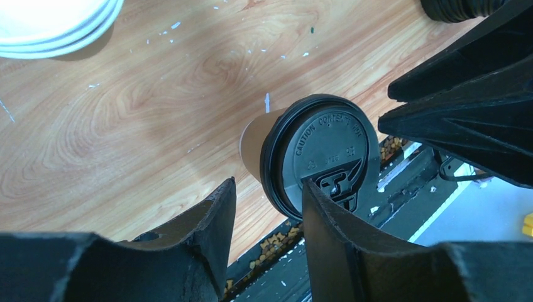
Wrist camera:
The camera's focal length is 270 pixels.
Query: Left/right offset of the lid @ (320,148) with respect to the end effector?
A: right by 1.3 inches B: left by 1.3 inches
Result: A: right by 1.3 inches
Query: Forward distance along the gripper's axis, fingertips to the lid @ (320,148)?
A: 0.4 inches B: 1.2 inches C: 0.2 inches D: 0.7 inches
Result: B: 1.2 inches
